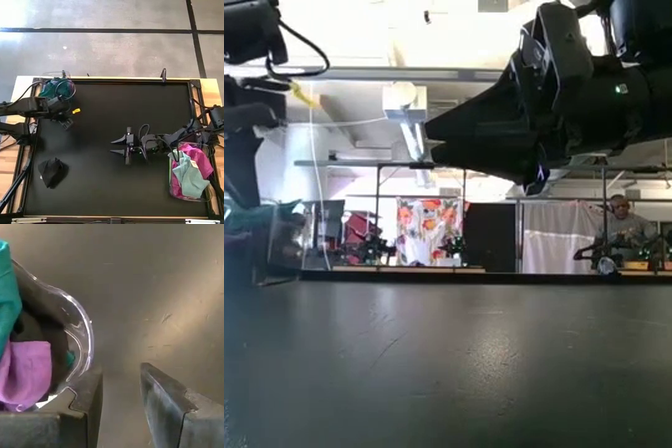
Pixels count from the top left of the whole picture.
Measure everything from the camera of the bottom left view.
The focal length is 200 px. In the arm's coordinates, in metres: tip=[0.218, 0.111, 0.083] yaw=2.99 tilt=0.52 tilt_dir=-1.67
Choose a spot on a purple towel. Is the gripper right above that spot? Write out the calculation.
Purple towel: at (23, 373)
Going straight down, the gripper lands at: (118, 372)
Gap right in the picture ≈ -0.065 m
Gap up in the picture ≈ -0.001 m
Picture right, in the arm's axes = (cos(yaw), sin(yaw)) = (cos(2.99), sin(2.99)) = (-0.989, 0.151)
Picture up, in the arm's axes = (-sin(yaw), cos(yaw)) = (-0.151, -0.989)
Move = gap right × picture right + gap up × picture up = -0.065 × (-0.989, 0.151) + (-0.001) × (-0.151, -0.989) = (0.064, -0.009) m
Goal = tip + move = (0.218, 0.111) + (0.064, -0.009) = (0.282, 0.102) m
Length of the move = √(0.064² + (-0.009)²) = 0.065 m
Lined up (within 0.02 m)? 0.065 ≥ 0.02, so no
